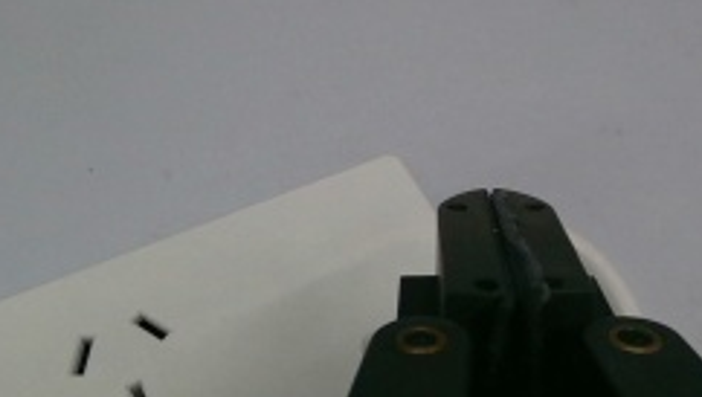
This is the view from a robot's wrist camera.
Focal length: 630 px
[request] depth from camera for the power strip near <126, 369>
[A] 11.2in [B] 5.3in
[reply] B
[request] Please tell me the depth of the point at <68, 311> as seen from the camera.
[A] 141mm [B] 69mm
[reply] A
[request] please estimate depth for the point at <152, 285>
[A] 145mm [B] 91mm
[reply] A
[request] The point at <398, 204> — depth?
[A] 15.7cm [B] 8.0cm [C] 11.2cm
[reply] A
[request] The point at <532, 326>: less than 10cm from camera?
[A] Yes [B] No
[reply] A
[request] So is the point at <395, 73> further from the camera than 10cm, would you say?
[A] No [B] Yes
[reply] B
